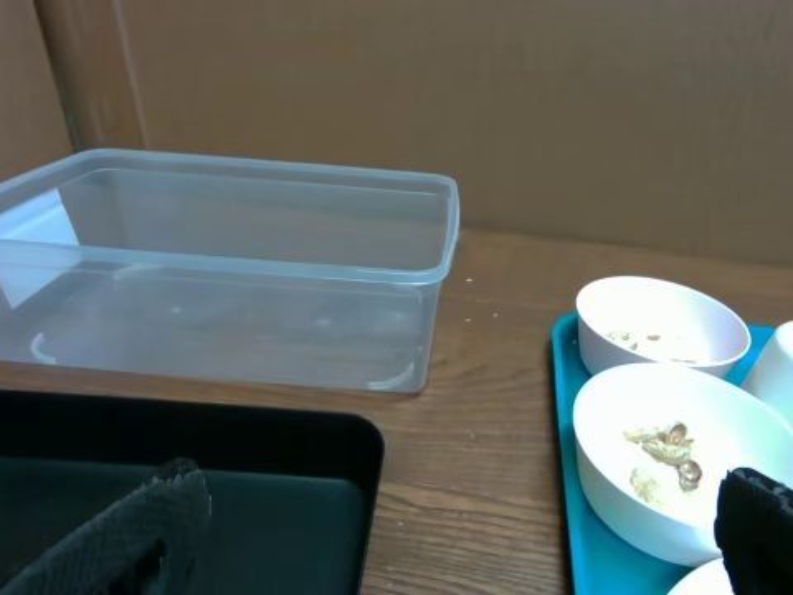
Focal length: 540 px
* **jaw alignment to the teal tray near (615, 569):** 75mm right and 162mm down
* **the black tray near (42, 453) left or right of hand:** left
* **the white bowl near (640, 395) left-right relation to gripper:** right
